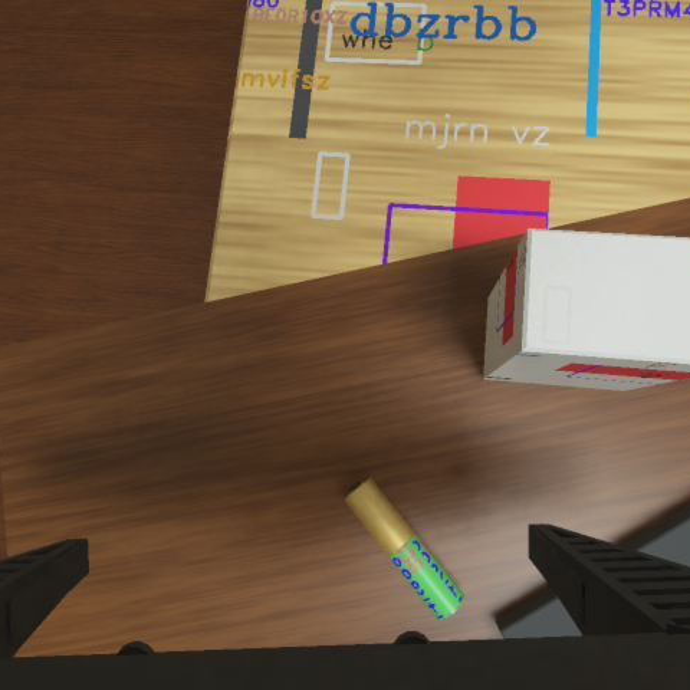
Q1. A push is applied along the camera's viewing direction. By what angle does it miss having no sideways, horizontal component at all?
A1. Approximately 11 degrees

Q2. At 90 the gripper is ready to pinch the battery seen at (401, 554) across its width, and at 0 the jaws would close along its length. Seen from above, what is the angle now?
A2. Approximately 52 degrees

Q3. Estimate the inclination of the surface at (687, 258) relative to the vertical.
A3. Approximately 90 degrees

